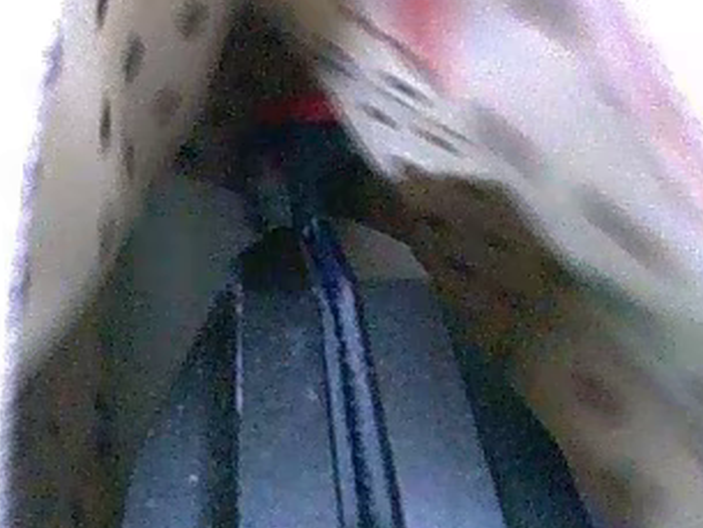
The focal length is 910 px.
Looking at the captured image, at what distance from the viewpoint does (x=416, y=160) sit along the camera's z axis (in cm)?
8.2

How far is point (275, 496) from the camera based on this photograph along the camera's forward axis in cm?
6.2

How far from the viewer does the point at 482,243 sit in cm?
8.3

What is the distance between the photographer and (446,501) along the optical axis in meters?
0.063

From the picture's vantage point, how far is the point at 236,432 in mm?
66

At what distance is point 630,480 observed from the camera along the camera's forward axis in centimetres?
7.9

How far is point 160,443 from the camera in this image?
2.57 inches

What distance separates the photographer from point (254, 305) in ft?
0.242

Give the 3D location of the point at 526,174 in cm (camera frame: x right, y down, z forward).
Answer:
(1.3, -0.7, 6.8)

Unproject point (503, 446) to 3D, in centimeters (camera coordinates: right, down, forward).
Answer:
(1.1, 1.3, 6.7)

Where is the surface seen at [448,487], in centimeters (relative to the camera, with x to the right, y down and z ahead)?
(0.6, 1.5, 6.4)

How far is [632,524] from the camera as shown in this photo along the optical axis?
0.080 metres

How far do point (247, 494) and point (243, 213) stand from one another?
0.143 ft
